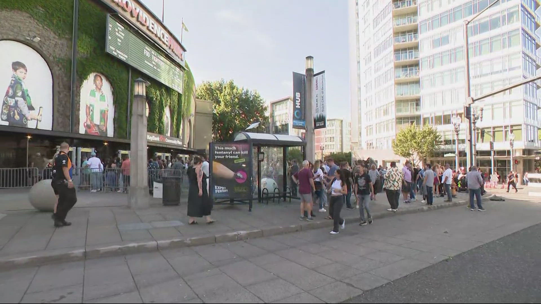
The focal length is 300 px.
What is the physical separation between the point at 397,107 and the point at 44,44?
4351 cm

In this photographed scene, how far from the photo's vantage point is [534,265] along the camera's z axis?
16.9ft

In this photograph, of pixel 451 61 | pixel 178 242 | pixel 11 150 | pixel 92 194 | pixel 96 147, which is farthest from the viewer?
pixel 451 61

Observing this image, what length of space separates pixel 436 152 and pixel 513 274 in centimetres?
4107

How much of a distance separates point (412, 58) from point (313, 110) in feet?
128

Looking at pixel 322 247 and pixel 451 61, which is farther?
pixel 451 61

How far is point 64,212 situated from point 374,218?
8547 millimetres

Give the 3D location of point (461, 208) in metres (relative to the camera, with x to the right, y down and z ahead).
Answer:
(7.77, 2.31, 12.30)

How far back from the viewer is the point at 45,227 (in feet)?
22.5

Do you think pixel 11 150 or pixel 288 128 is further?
pixel 288 128

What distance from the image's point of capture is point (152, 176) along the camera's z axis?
501 inches

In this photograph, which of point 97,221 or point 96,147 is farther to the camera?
point 96,147

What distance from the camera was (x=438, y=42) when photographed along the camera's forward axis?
41.4m

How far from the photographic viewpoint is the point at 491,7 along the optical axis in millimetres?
36062

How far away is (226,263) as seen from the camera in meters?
5.17

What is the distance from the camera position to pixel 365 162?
664 inches

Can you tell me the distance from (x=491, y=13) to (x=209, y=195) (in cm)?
4424

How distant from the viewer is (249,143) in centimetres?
996

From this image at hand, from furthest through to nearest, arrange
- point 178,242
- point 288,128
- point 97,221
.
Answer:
point 288,128, point 97,221, point 178,242

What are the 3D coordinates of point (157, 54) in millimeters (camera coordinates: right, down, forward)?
(-9348, -8084, 25047)

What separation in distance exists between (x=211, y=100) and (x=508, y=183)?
128ft

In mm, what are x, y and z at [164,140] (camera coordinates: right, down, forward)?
(-9285, -1051, 26469)

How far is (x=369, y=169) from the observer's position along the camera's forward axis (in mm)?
12734
